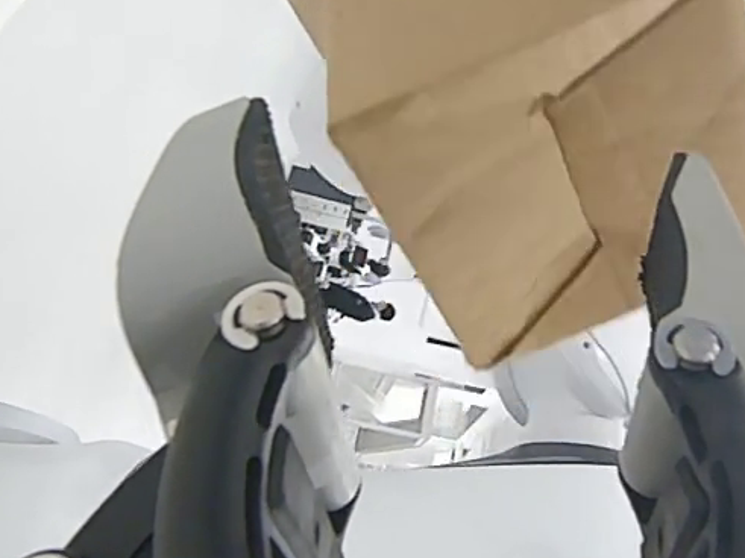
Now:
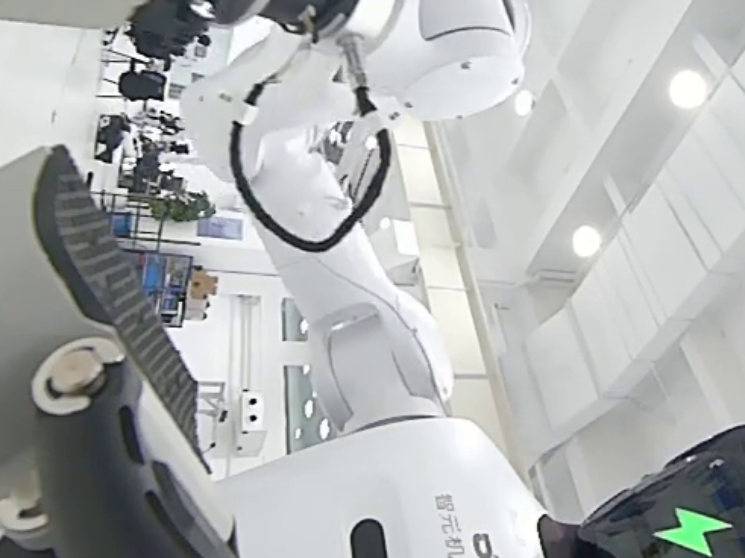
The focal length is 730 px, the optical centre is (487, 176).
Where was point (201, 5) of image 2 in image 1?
moved
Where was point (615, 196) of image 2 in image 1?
out of view
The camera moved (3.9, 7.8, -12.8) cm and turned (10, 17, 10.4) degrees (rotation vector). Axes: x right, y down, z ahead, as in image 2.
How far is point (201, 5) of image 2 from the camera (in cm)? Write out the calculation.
In image 1: it moved, so can't triangulate
Estimated depth ≈ 30.1 cm
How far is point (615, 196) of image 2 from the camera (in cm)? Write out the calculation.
In image 1: out of view, so can't triangulate
Estimated depth ≈ 632.8 cm
